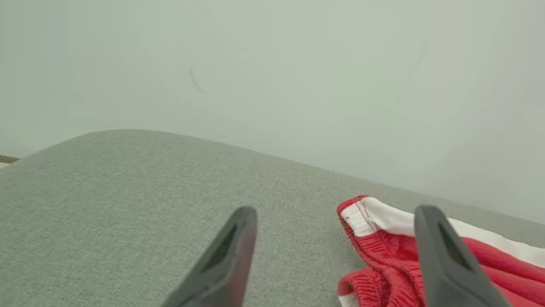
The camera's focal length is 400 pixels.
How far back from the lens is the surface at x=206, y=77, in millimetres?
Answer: around 561 millimetres
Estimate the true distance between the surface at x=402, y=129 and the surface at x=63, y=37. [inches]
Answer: around 19.0 inches
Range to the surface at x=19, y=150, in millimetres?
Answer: around 683 millimetres
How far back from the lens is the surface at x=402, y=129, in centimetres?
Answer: around 51.3 centimetres
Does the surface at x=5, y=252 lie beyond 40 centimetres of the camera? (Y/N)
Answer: N
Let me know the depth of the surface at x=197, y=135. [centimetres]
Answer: around 59.4 centimetres
